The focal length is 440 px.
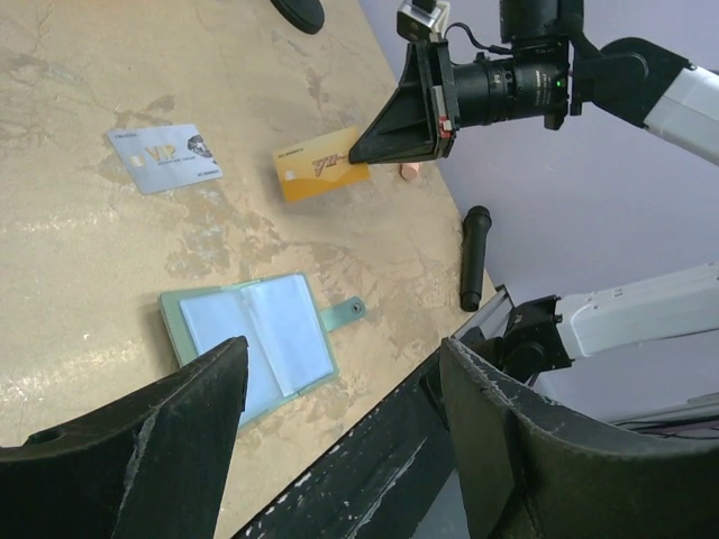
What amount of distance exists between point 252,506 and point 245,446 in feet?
0.132

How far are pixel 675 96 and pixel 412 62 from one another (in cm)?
21.9

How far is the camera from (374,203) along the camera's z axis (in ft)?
1.924

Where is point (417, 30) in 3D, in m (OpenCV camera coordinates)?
(0.049, -0.235, 0.421)

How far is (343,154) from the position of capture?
0.417 metres

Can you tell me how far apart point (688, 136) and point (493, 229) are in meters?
0.453

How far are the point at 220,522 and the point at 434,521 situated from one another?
23.2cm

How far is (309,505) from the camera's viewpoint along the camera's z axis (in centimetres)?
33.1

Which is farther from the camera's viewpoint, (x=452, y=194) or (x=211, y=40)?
(x=452, y=194)

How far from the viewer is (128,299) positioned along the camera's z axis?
288 mm

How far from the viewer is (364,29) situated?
79.8 cm

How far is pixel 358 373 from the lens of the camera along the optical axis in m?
0.437

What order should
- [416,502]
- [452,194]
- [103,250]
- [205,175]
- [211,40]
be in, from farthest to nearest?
[452,194] → [211,40] → [416,502] → [205,175] → [103,250]

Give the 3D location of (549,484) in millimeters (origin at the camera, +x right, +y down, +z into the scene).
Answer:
(27, 31, 63)

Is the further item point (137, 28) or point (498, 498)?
point (137, 28)

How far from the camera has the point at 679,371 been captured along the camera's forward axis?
2.318 feet

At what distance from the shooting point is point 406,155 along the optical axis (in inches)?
16.27

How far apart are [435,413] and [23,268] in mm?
408

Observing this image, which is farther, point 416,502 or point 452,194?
point 452,194

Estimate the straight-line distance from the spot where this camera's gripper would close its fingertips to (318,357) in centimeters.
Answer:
24.7

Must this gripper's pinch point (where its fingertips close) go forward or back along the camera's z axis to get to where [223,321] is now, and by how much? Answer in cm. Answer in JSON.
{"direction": "forward", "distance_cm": 17.4}

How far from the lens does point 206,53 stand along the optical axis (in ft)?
1.438

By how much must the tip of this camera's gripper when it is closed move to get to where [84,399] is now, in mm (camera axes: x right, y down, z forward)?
(-153, 48, 100)

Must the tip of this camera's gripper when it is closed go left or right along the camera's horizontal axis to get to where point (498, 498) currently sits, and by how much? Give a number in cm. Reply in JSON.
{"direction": "right", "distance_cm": 3.4}

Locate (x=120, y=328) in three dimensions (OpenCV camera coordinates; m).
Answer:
(-0.157, 0.035, 0.277)

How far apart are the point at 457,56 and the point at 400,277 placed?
1.498 feet

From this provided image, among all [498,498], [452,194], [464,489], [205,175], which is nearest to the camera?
[498,498]
